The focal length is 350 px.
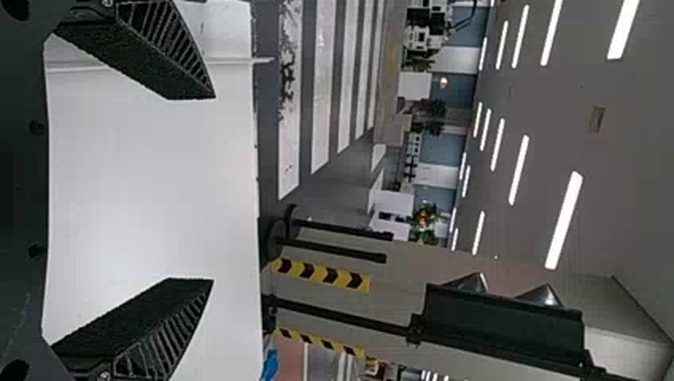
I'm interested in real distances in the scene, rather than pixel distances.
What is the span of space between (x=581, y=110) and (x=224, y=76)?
451.3 centimetres

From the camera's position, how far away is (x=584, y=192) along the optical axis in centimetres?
351.7

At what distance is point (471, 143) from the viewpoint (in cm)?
1267.8

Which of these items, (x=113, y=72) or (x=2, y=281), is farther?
(x=113, y=72)

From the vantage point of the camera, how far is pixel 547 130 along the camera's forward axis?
4883 mm

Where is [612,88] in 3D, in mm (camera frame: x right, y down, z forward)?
(2647, -971, 3279)

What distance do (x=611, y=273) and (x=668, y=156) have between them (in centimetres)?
103.2

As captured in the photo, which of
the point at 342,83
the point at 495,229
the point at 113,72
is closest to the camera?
the point at 113,72

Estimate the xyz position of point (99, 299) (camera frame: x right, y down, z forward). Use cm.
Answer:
(-27.0, 12.6, 38.7)

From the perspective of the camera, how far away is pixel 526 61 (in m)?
6.69

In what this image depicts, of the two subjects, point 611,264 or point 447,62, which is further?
point 447,62

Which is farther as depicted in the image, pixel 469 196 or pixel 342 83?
pixel 469 196

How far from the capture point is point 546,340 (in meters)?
1.59

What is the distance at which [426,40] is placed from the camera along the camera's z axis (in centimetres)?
842.6

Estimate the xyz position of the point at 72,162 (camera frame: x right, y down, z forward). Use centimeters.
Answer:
(-26.0, -2.6, 33.5)

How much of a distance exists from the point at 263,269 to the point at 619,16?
4.17 meters

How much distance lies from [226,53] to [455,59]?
1510.8 centimetres

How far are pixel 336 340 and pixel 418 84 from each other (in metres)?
7.07

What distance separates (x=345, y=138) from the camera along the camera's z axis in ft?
14.95

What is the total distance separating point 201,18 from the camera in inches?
18.91

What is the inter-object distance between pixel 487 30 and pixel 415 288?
13.50m

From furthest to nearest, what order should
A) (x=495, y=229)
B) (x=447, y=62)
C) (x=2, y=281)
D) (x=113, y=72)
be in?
(x=447, y=62)
(x=495, y=229)
(x=113, y=72)
(x=2, y=281)

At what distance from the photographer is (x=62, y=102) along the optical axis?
317 mm
